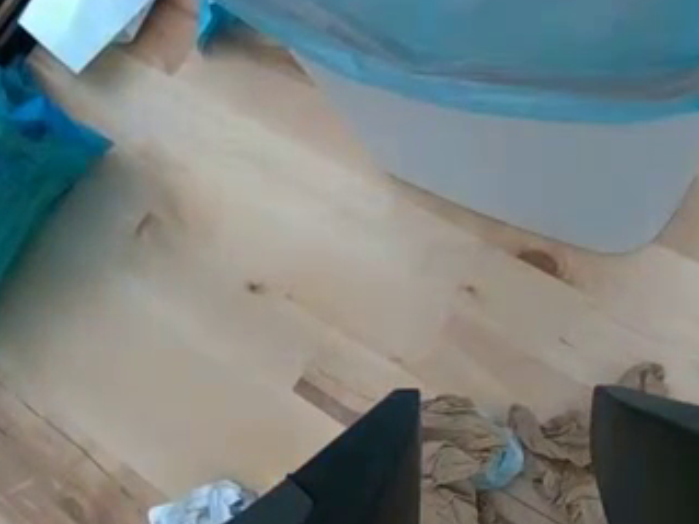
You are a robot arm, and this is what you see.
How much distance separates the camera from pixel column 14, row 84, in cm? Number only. 43.8
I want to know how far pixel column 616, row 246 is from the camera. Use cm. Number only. 36.9
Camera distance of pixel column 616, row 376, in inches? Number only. 14.2
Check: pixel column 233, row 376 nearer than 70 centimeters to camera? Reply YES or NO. YES.
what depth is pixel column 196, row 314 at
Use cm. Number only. 45.6
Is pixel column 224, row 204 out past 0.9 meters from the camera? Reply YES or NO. NO.
